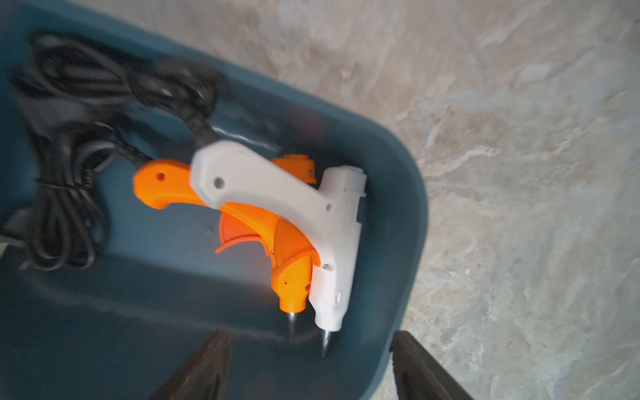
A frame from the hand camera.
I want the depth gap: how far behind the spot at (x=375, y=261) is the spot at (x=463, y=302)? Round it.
6 cm.
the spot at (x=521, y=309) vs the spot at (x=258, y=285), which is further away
The spot at (x=521, y=309).
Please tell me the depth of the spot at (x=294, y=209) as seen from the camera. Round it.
12 cm.
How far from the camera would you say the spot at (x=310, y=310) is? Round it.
18 cm.
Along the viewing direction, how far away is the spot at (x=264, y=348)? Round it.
17 cm.
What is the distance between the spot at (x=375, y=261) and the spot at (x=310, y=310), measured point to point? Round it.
7 cm.
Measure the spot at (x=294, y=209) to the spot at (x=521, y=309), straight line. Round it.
26 cm.
